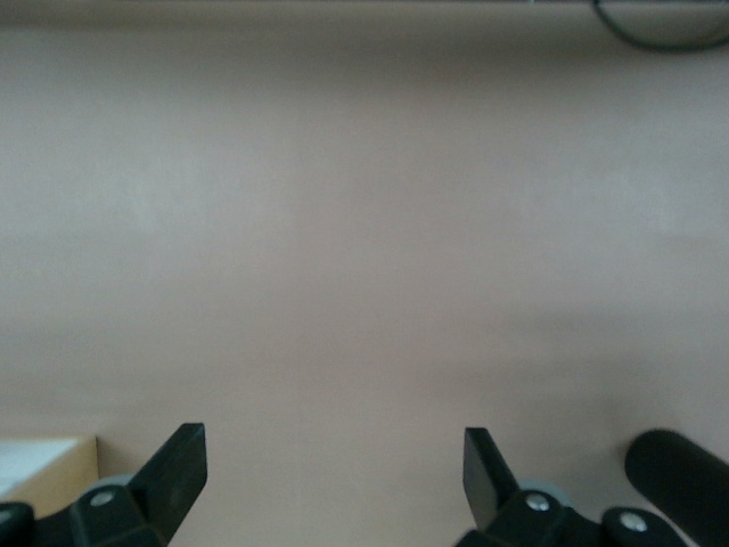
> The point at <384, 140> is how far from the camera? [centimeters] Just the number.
55.1
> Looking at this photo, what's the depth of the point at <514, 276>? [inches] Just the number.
22.2
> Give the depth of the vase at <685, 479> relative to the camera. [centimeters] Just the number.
47.8
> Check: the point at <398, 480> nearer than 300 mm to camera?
No.
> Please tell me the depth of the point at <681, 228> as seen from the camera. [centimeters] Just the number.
56.1
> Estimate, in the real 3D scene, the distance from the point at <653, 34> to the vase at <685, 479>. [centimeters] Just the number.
52.6
